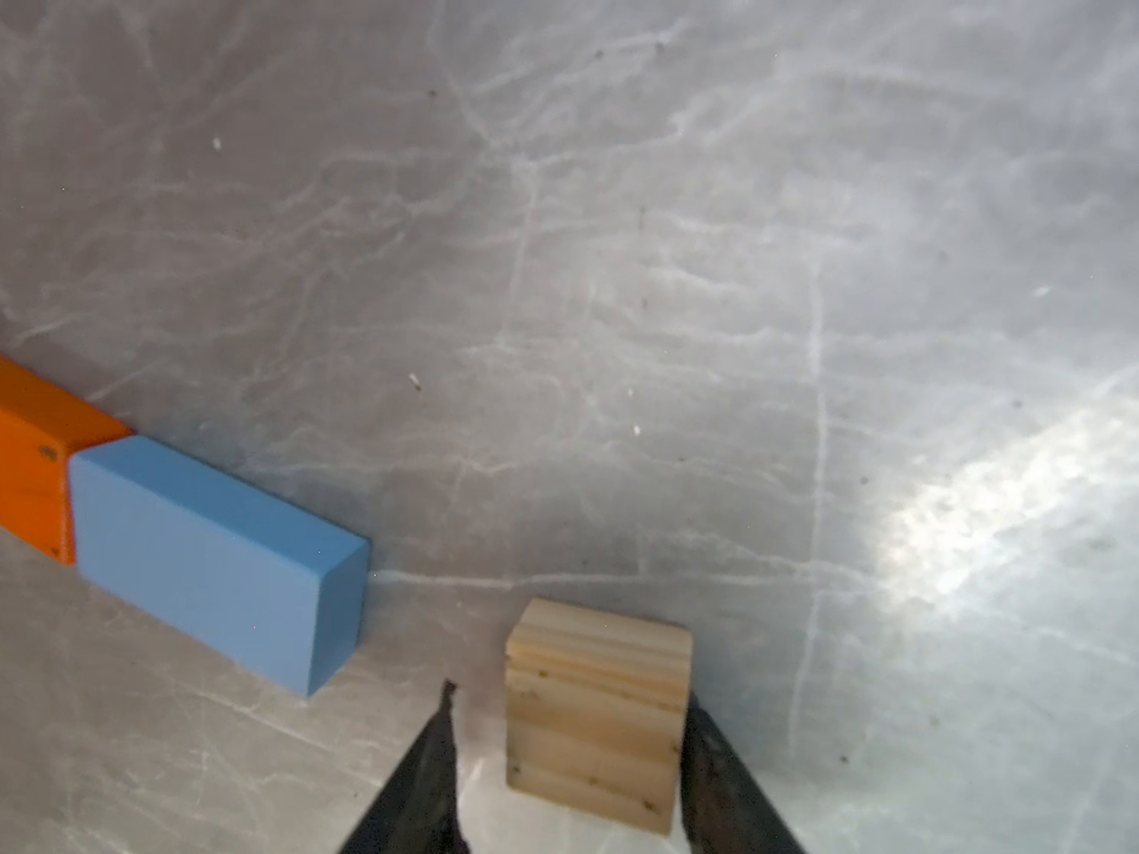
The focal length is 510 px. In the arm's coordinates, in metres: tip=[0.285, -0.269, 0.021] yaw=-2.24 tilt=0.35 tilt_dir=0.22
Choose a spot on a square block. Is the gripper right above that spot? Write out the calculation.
Square block: pixel (596, 714)
Going straight down, the gripper lands at: (573, 739)
Gap right in the picture ≈ 0.006 m
Gap up in the picture ≈ 0.012 m
Picture right, in the arm's axes = (cos(yaw), sin(yaw)) = (cos(-2.24), sin(-2.24)) = (-0.620, -0.784)
Picture up, in the arm's axes = (-sin(yaw), cos(yaw)) = (0.784, -0.620)
Move = gap right · picture right + gap up · picture up = 0.006 · (-0.620, -0.784) + 0.012 · (0.784, -0.620) = (0.006, -0.012) m
Goal = tip + move = (0.285, -0.269) + (0.006, -0.012) = (0.291, -0.281) m
Length of the move = √(0.006² + (-0.012)²) = 0.013 m
Lined up (within 0.02 m)? 0.013 < 0.02, so yes
